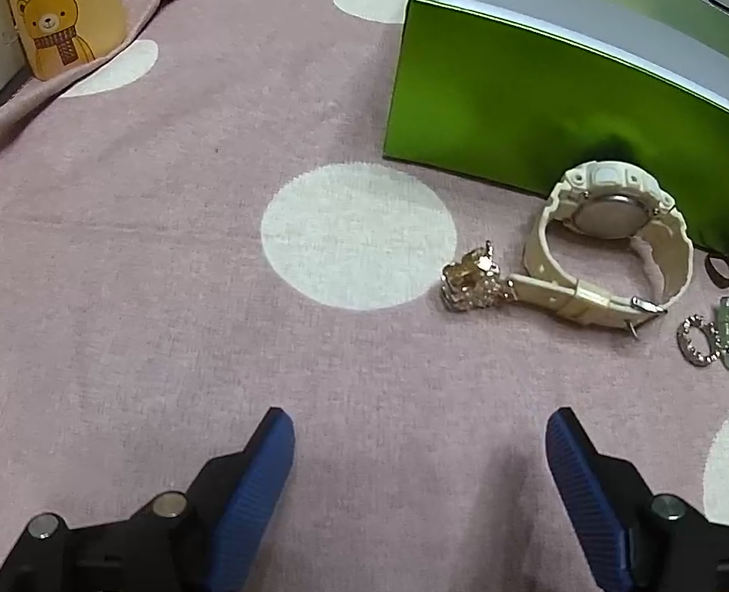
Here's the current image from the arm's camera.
Input: Estimate the camera's range to the pink cloth at pixel column 131, row 238. Report lengths in centimeters. A rough figure will do. Number only.
Output: 16
Input: Estimate the camera's range to pixel column 575, row 383. Report lengths in centimeters. A rough figure will do. Number only.
Output: 14
Input: Estimate the camera's range to pixel column 150, row 300. Report lengths in centimeters. A rough figure will do. Number only.
Output: 15
Input: Estimate the camera's range to pixel column 171, row 166. Report lengths in centimeters. A rough figure will do. Number only.
Output: 18
